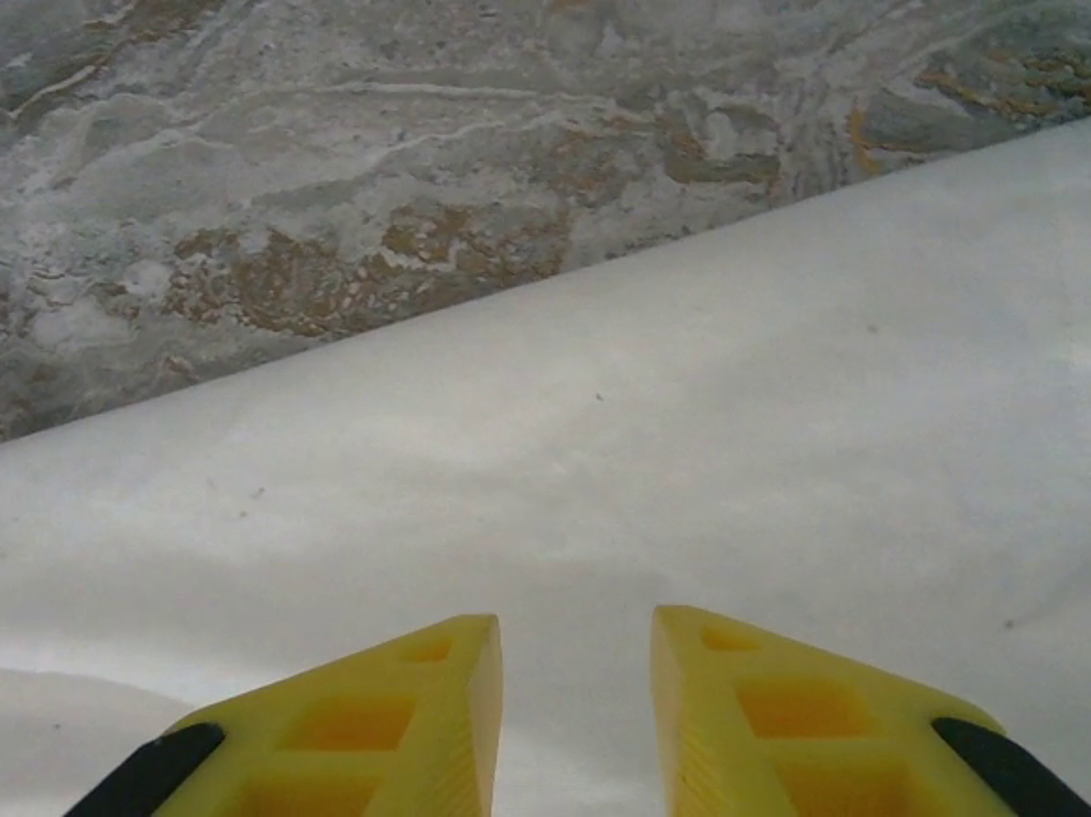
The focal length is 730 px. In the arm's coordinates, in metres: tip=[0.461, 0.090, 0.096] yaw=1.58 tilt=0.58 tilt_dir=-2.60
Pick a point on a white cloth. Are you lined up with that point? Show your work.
White cloth: pixel (855, 422)
Spot straight below the gripper: (682, 539)
Gap right in the image ≈ 0.038 m
Gap up in the image ≈ 0.027 m
Image right, in the arm's axes = (cos(yaw), sin(yaw)) = (cos(1.58), sin(1.58)) = (-0.009, 1.000)
Image up, in the arm's axes = (-sin(yaw), cos(yaw)) = (-1.000, -0.009)
Move = gap right * image right + gap up * image up = 0.038 * (-0.009, 1.000) + 0.027 * (-1.000, -0.009) = (-0.027, 0.038) m
Goal = tip + move = (0.461, 0.090) + (-0.027, 0.038) = (0.434, 0.128) m
Distance to move = sqrt((-0.027)^2 + 0.038^2) = 0.047 m
Lined up (within 0.02 m)? 0.047 >= 0.02, so no
